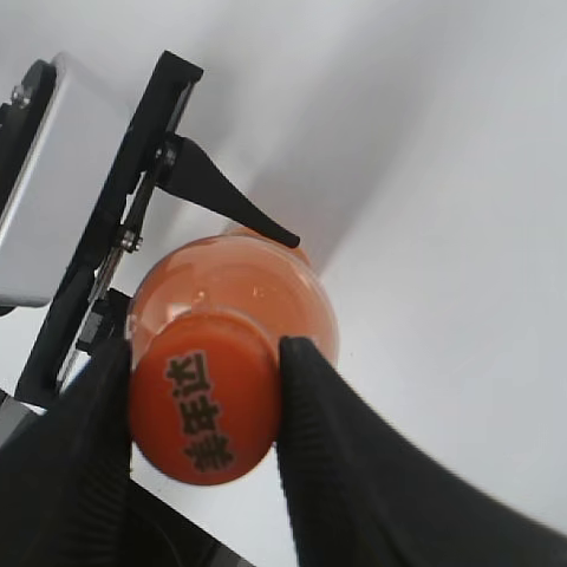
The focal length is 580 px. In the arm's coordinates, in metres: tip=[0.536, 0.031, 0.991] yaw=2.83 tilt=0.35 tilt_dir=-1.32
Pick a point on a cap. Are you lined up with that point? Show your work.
Cap: at (204, 414)
Where the gripper would land: (207, 383)
Offset right in the image ≈ 0.003 m
Offset up in the image ≈ 0.000 m
Image right, in the arm's axes = (cos(yaw), sin(yaw)) = (cos(2.83), sin(2.83)) = (-0.952, 0.307)
Image up, in the arm's axes = (-sin(yaw), cos(yaw)) = (-0.307, -0.952)
Move = offset right · image right + offset up · image up = 0.003 · (-0.952, 0.307) + 0.000 · (-0.307, -0.952) = (-0.003, 0.001) m
New position = tip + move = (0.536, 0.031) + (-0.003, 0.001) = (0.533, 0.032) m
Length of the move = √((-0.003)² + 0.001²) = 0.003 m
Lined up (within 0.02 m)? 0.003 < 0.02, so yes
